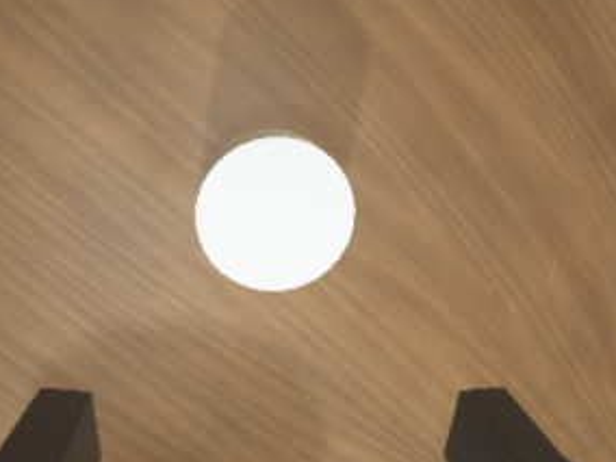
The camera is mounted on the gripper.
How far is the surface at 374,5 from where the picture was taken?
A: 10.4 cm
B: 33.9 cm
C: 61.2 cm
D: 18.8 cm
D
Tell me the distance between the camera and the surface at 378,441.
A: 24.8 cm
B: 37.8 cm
A
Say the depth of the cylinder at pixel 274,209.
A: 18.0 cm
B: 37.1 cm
A
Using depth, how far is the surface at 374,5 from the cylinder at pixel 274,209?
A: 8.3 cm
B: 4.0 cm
A
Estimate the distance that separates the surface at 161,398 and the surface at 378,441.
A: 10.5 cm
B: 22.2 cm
A
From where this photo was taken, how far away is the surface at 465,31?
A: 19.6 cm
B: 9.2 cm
A
